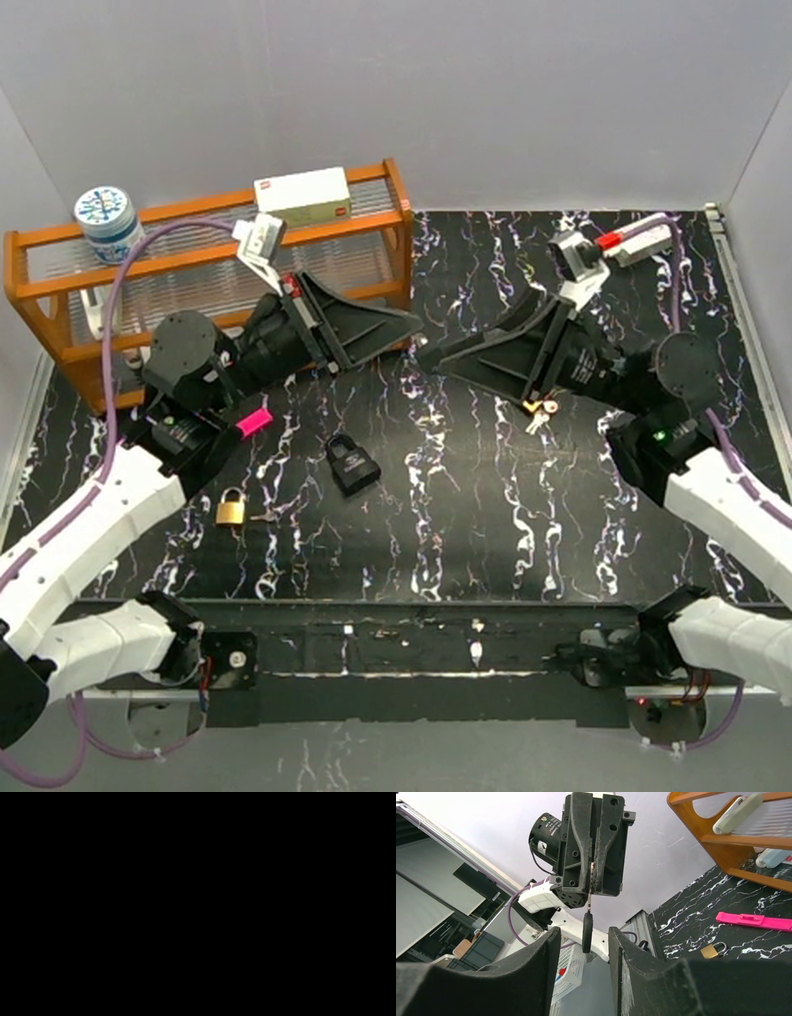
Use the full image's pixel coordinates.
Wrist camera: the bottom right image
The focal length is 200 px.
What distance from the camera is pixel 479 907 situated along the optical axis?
3147 mm

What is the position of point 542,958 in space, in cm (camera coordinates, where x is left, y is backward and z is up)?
(2.3, -9.2, -2.5)

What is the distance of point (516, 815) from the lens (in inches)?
27.07

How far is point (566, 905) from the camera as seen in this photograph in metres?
0.397

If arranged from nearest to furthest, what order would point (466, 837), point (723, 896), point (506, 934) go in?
point (723, 896) → point (466, 837) → point (506, 934)

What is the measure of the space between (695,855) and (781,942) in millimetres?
419

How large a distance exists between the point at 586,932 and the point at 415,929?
10.187ft

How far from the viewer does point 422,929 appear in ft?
8.041

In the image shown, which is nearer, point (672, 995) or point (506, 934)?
point (672, 995)

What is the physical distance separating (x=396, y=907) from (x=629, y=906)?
2.943m

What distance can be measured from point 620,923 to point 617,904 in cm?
10.1

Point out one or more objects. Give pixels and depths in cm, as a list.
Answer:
- key (587, 925): 15.2 cm

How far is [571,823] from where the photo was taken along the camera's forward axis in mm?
204

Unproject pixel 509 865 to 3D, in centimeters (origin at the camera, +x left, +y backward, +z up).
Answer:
(32.5, -78.6, 14.9)

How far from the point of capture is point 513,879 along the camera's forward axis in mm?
816

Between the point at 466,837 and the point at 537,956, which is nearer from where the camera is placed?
the point at 537,956

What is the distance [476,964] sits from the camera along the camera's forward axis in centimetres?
220.4

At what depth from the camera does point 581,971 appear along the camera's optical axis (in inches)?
35.89
